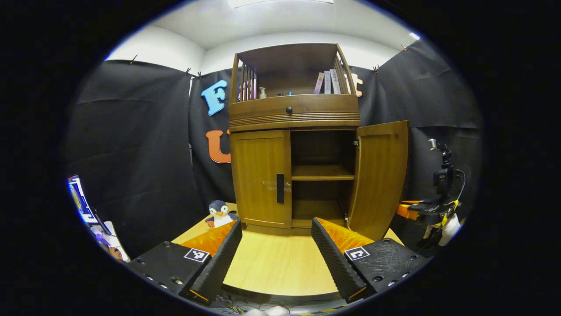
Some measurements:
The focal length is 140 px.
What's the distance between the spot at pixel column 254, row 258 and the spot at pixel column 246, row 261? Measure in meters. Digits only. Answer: 0.041
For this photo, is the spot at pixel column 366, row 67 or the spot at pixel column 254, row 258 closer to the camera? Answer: spot at pixel column 254, row 258
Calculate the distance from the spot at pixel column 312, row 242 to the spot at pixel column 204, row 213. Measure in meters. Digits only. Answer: 0.923
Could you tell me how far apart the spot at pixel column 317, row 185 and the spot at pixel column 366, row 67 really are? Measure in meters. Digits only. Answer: 1.283
